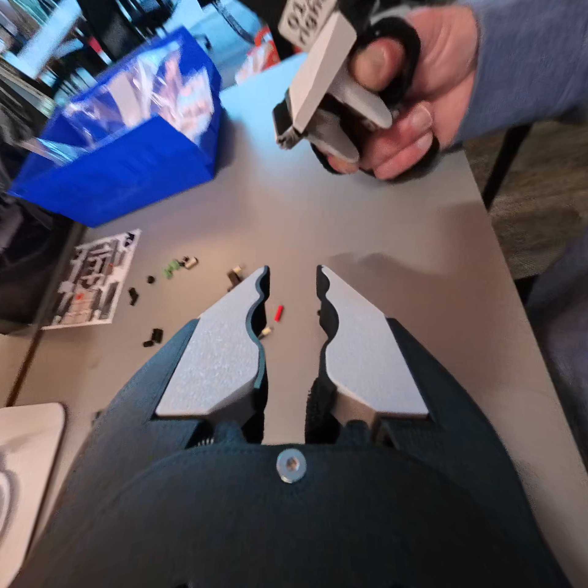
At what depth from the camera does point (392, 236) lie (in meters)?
0.23

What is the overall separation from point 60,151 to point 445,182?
1.709 ft

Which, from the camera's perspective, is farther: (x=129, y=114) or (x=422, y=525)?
(x=129, y=114)

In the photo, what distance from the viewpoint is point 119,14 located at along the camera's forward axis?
169.4cm

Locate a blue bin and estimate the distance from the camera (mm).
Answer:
(127, 159), 315 mm

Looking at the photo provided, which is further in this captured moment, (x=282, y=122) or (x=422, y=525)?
(x=282, y=122)

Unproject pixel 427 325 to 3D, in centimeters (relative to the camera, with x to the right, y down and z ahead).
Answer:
(10.2, 2.4, 18.9)

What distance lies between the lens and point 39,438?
11.42 inches

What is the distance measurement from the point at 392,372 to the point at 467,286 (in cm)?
15.8

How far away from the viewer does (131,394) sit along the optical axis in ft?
0.22

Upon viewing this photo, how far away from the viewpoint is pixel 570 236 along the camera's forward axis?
31.86 inches

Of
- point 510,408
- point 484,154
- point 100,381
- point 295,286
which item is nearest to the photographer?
point 510,408

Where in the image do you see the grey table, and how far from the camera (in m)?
(397, 222), 0.229 m

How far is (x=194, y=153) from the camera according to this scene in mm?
318

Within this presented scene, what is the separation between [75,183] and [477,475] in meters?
0.49

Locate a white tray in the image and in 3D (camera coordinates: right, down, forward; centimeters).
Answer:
[25, 461], at (-30.9, 19.3, 28.4)

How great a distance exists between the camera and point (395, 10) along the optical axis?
390 millimetres

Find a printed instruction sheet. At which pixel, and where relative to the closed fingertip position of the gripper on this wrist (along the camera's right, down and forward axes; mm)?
[92,280], offset (-312, -6, 230)

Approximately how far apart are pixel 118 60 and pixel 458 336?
8.139ft

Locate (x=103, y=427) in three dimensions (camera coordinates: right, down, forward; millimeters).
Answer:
(-46, 32, 59)

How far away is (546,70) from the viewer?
0.17 meters
